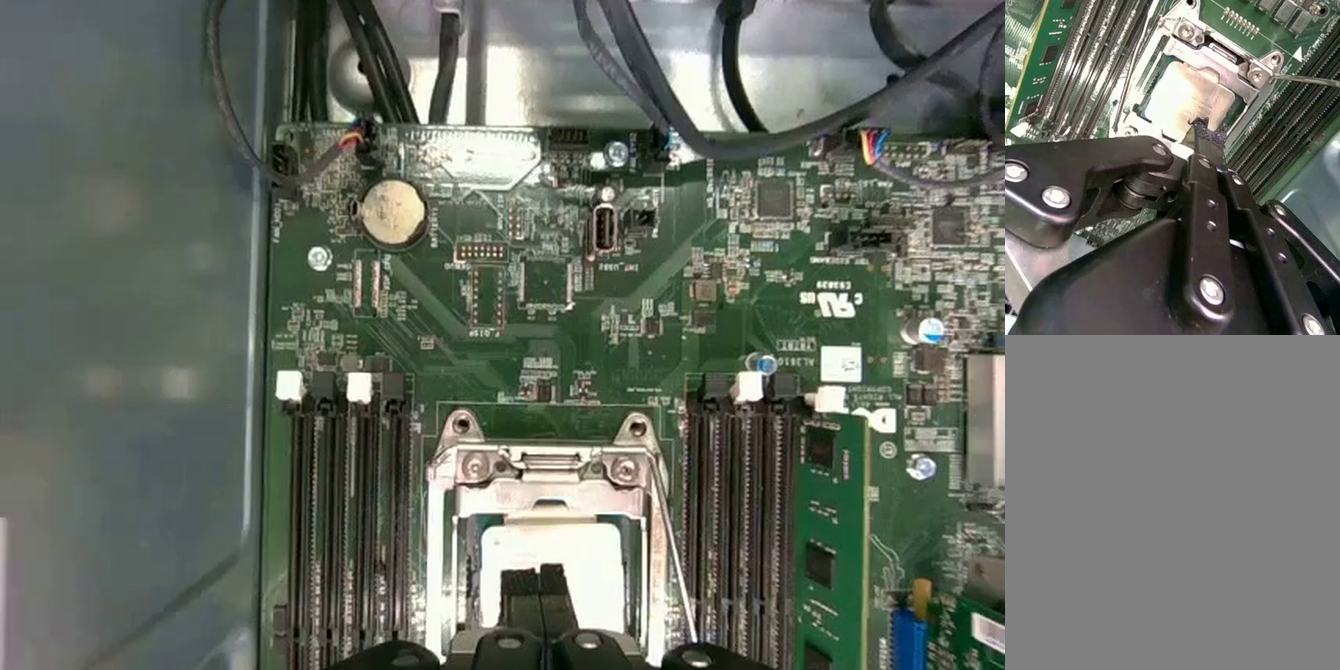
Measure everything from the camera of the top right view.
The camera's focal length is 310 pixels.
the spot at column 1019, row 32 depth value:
16.7 cm
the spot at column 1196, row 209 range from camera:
8.6 cm
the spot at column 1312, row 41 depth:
16.3 cm
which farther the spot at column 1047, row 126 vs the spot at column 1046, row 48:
The spot at column 1047, row 126
